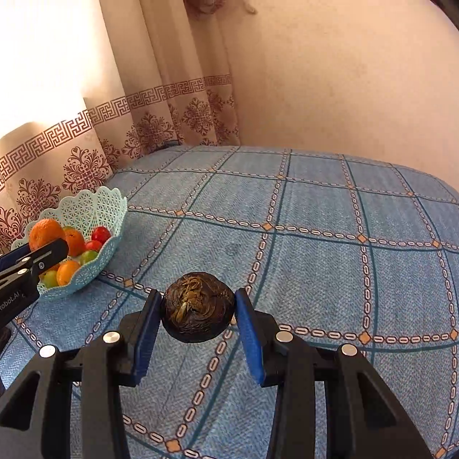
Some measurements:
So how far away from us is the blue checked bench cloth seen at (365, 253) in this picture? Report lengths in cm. 20.7 cm
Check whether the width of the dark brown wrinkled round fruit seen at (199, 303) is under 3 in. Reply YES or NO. YES
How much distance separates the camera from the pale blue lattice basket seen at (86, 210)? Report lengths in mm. 344 mm
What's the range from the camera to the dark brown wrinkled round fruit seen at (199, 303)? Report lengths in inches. 4.3 in
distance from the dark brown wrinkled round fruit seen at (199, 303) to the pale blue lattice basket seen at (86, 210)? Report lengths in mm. 313 mm
